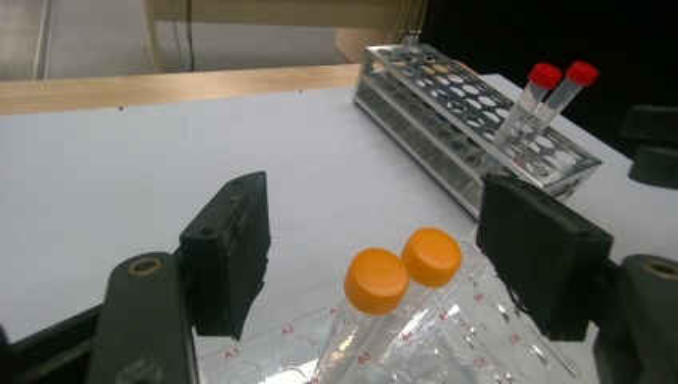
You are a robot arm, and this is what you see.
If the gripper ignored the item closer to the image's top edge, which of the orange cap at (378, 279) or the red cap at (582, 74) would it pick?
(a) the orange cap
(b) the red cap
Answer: a
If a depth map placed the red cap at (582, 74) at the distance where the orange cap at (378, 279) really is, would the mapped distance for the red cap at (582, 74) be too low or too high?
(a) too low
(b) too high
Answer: a
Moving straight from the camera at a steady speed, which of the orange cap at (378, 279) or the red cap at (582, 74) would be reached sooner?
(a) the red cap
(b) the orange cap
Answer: b
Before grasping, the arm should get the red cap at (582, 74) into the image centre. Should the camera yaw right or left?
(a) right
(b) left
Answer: a
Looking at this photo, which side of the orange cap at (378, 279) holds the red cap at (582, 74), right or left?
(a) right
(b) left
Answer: a
